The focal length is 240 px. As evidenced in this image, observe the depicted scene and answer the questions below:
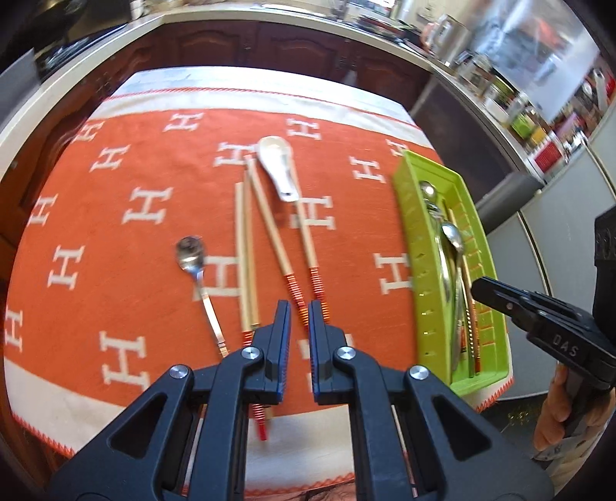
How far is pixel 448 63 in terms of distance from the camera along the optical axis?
772 millimetres

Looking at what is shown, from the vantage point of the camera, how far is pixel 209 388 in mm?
66

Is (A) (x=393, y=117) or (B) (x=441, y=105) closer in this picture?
(A) (x=393, y=117)

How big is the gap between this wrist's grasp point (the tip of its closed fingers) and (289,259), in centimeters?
8.7

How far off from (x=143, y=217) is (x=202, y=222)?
6.4cm

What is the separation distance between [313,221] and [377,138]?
229mm

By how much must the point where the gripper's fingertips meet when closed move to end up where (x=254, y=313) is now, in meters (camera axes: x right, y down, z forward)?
(-0.038, 0.022, 0.050)

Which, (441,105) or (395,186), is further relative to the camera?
(441,105)

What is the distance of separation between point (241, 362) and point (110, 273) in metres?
0.173

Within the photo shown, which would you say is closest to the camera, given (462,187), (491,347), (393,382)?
(393,382)

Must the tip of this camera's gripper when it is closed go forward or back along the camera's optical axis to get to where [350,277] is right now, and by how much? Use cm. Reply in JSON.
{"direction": "forward", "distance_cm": 9.1}

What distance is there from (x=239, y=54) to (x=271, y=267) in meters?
0.884

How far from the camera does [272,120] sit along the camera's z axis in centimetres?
31.1

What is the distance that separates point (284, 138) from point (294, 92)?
0.549 ft

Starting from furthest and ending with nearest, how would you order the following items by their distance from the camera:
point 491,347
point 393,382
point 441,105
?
point 441,105 → point 491,347 → point 393,382

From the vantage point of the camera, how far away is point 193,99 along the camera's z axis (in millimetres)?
303

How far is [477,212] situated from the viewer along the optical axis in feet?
2.225

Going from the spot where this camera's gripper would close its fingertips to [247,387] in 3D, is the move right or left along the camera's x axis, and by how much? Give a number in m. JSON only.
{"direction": "left", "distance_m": 0.018}

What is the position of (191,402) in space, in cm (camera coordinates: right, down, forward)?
(-3.9, 5.5, 6.2)

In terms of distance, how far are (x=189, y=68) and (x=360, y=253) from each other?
0.527 metres

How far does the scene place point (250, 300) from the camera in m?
0.185

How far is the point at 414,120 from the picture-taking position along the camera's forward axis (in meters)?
0.949

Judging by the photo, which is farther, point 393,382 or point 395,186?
point 395,186

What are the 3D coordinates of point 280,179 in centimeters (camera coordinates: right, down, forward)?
(-2.3, -6.4, 23.3)

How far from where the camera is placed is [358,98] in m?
0.447

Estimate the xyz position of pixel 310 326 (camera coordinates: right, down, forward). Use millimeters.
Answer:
(4, 37, 98)

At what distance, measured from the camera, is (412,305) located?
0.224m
